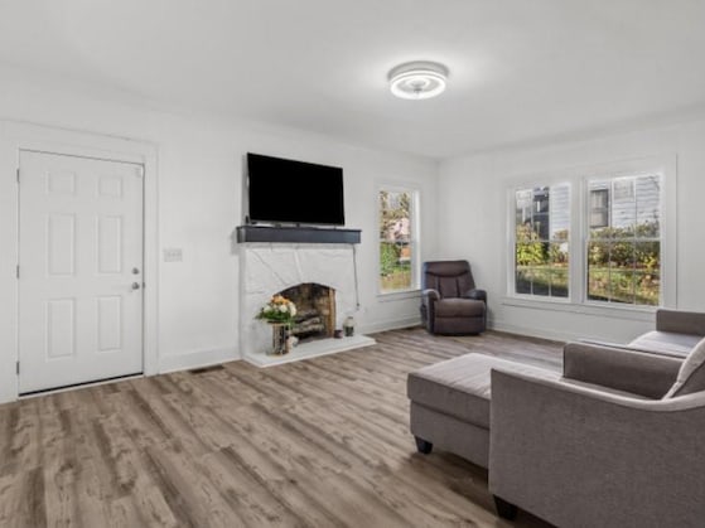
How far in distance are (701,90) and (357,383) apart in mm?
4063

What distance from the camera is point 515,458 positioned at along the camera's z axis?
168 centimetres

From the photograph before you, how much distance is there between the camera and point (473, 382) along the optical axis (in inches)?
85.4

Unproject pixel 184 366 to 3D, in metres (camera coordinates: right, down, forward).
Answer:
(-1.70, 1.04, 4.25)

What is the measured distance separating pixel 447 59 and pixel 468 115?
1398 mm

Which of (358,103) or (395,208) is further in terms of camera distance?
(395,208)

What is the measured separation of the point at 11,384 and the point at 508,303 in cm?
561

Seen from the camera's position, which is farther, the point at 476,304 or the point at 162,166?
the point at 476,304

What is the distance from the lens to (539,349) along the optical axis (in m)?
4.87

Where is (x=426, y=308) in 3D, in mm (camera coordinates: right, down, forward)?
(1067, 629, 5880)

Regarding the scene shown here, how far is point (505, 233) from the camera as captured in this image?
5.99 metres

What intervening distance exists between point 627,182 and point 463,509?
15.0 feet

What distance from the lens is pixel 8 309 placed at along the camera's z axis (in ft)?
11.0

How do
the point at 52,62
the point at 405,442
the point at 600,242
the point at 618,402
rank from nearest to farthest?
1. the point at 618,402
2. the point at 405,442
3. the point at 52,62
4. the point at 600,242

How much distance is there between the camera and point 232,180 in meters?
4.57

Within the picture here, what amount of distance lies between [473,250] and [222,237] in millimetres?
3767

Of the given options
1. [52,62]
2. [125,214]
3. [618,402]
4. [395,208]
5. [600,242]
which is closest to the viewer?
[618,402]

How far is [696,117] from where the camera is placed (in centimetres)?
421

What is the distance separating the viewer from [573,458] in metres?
1.50

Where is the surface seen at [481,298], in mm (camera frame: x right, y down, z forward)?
(1840, 485, 5855)

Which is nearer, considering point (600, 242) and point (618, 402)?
point (618, 402)

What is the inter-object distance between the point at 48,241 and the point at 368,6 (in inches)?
124

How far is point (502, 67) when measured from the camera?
3.24 meters
